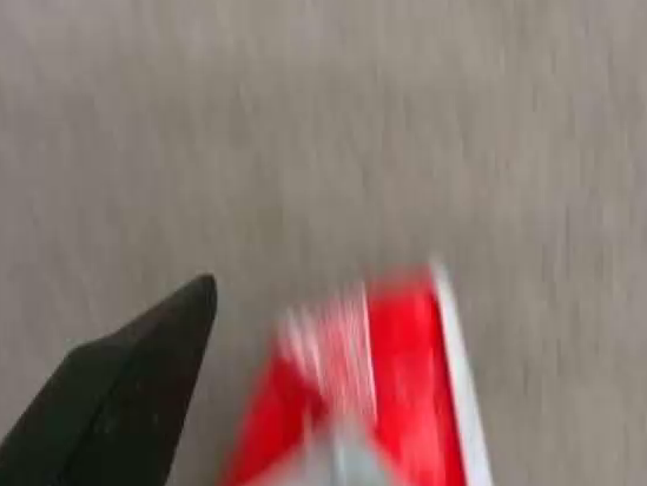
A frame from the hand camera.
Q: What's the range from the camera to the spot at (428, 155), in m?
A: 0.201
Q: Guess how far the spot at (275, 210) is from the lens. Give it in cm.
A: 17.8
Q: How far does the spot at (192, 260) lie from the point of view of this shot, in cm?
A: 16.7
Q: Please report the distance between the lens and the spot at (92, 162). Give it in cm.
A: 16.4
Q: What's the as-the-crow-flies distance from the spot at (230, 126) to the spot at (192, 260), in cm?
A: 3.3
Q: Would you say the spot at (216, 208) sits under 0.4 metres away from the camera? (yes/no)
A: yes
